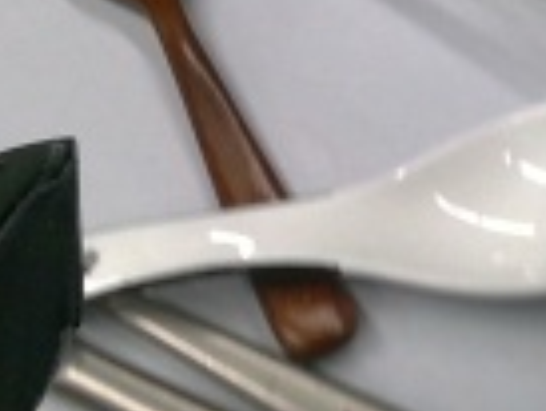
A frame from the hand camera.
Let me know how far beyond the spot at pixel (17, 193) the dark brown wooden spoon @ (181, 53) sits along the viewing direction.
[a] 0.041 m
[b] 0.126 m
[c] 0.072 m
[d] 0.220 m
b

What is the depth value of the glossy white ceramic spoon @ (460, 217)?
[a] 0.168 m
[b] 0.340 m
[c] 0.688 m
a

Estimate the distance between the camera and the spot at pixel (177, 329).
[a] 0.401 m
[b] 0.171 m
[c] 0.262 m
b

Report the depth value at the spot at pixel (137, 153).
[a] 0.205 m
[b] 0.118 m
a

